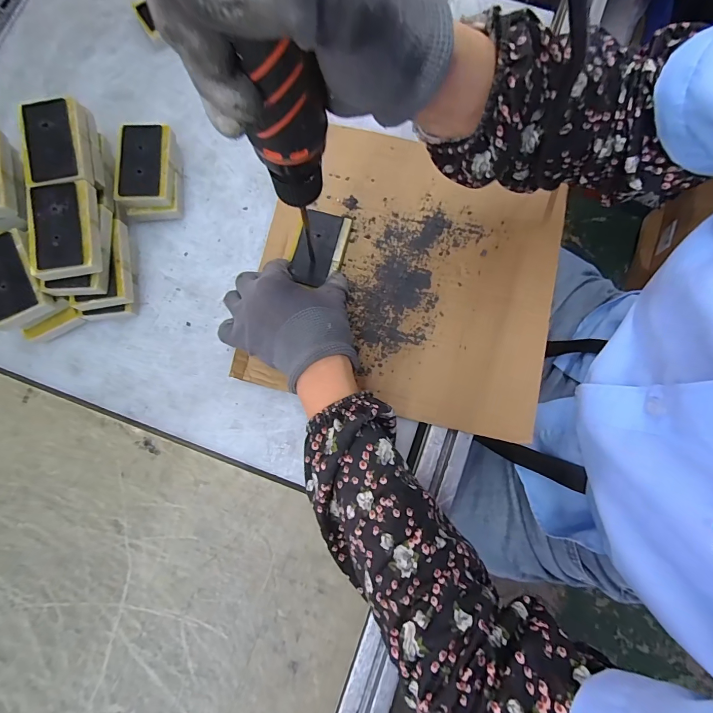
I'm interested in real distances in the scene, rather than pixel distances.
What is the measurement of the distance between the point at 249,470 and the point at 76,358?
208 millimetres

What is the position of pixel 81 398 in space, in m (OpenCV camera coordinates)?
(-0.269, 0.041, 0.368)

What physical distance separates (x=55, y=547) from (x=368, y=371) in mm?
329

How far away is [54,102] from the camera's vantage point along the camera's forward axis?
0.336 m

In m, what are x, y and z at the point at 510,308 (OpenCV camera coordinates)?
(0.151, -0.048, 0.370)

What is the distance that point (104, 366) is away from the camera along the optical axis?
1.227 feet

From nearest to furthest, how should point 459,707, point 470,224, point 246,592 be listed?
point 459,707 < point 246,592 < point 470,224

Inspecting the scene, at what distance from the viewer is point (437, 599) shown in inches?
8.45

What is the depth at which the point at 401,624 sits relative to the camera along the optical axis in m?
0.220

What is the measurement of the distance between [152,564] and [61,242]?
291 millimetres

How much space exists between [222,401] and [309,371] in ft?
0.420

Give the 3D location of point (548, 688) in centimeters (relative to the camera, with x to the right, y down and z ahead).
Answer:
(9.2, 15.9, 18.0)

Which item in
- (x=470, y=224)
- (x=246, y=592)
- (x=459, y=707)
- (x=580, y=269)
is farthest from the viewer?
(x=580, y=269)

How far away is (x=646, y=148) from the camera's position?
0.256 meters

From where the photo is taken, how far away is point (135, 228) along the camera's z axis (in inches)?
15.47

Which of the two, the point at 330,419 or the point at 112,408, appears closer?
the point at 330,419

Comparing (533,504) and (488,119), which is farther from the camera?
(533,504)

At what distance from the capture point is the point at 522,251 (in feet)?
1.268

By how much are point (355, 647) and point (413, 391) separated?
0.233m

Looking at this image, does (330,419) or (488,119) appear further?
(330,419)

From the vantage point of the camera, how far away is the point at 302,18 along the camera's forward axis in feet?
0.352

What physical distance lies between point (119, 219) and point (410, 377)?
333mm

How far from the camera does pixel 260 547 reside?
340 mm
